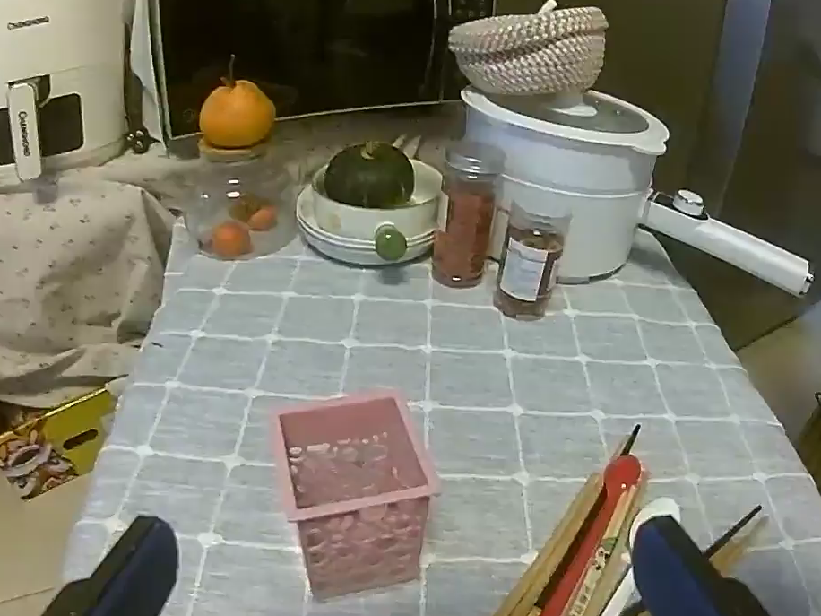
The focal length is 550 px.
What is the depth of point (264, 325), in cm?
50.8
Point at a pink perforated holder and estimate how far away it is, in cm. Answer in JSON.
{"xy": [364, 525], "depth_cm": 27.4}
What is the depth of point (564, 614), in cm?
30.8
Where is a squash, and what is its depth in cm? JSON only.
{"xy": [374, 174], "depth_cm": 55.9}
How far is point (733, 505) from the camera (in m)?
0.372
